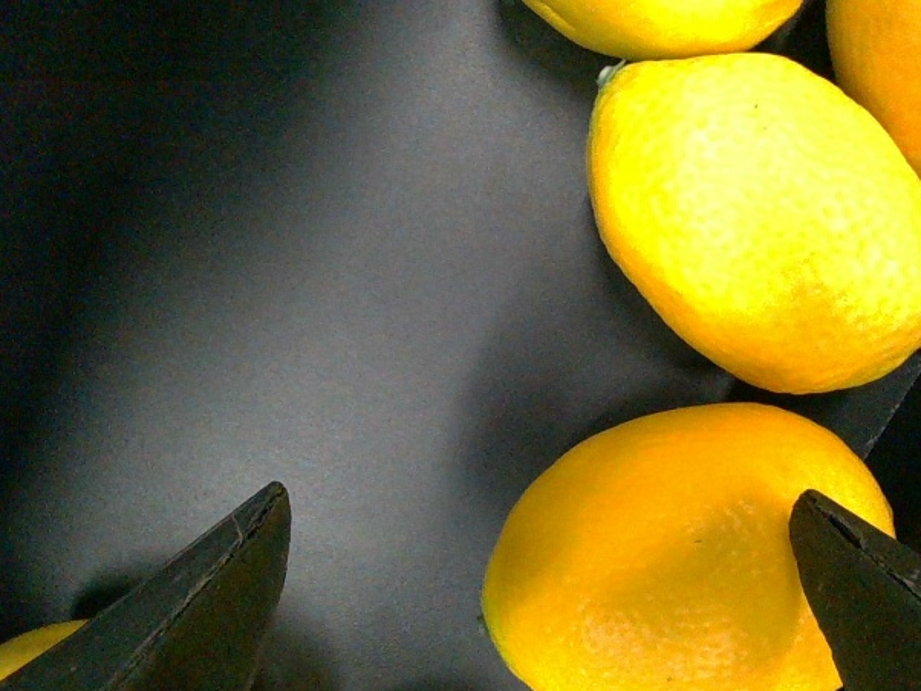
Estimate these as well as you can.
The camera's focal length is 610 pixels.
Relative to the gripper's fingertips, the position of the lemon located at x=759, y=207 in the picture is higher.
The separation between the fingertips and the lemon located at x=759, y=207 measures 6.4 cm.
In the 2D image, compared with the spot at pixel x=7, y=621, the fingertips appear higher.
